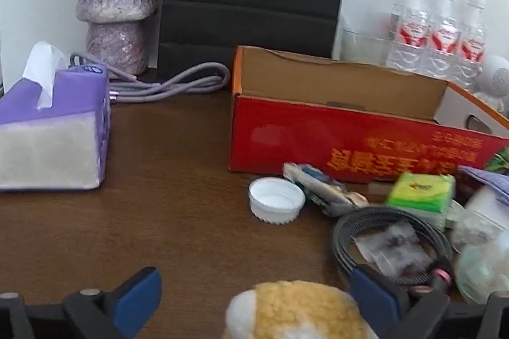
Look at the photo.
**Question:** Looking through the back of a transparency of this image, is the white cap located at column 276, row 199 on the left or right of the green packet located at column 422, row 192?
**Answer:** Right

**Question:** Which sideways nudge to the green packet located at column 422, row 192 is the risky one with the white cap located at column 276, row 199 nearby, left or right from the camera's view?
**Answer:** Left

